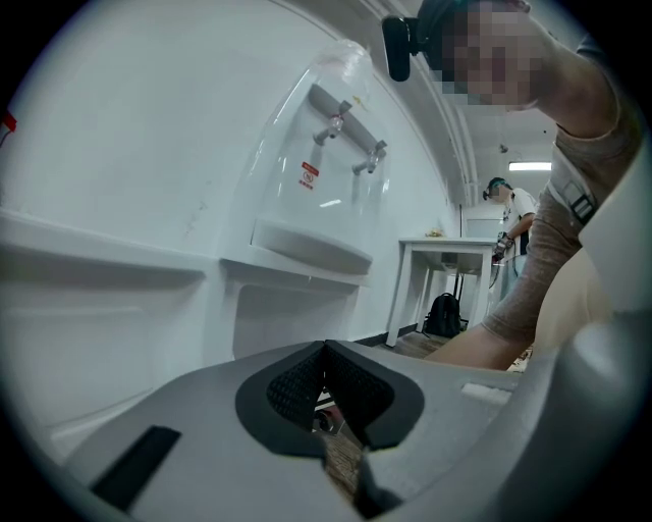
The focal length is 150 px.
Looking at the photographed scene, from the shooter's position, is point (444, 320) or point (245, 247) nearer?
point (245, 247)

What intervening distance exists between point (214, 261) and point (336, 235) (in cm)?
21.5

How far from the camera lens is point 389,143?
0.36 m

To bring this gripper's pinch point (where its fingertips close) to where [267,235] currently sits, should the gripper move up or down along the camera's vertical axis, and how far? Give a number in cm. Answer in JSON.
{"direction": "up", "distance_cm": 8.5}

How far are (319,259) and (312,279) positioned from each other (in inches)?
2.69

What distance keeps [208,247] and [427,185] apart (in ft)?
6.95

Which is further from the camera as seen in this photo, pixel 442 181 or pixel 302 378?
pixel 442 181

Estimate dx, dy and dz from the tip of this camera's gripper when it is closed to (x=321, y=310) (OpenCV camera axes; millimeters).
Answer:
(-19, 61, 235)

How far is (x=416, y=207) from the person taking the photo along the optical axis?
126.8 centimetres

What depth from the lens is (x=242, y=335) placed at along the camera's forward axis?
1.008 ft

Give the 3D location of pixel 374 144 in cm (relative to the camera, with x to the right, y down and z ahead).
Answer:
(12.2, -29.6, 32.4)

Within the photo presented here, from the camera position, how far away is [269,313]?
30.9 centimetres

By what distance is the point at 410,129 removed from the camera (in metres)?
1.24

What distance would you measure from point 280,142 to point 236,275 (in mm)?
197

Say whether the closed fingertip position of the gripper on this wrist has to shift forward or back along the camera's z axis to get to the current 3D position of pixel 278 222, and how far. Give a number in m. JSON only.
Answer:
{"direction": "forward", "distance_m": 0.069}

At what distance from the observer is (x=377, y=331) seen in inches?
38.58

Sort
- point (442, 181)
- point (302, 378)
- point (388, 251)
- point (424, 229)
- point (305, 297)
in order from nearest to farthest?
point (302, 378) < point (305, 297) < point (388, 251) < point (424, 229) < point (442, 181)

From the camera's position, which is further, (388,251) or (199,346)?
(388,251)

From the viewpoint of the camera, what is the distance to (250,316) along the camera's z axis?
29.6 centimetres

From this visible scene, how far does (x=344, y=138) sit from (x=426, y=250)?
93.6cm

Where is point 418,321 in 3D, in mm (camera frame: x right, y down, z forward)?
(1050, 691, 1537)

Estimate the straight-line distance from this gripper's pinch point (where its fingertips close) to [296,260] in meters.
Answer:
0.12

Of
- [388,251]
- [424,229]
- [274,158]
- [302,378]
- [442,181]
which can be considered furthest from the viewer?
[442,181]

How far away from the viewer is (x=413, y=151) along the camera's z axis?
1.25 m

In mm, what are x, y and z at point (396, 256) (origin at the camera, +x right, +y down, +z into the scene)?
(506, -35, 1044)

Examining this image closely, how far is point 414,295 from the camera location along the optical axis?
135.5 cm

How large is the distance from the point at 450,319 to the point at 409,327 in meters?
0.59
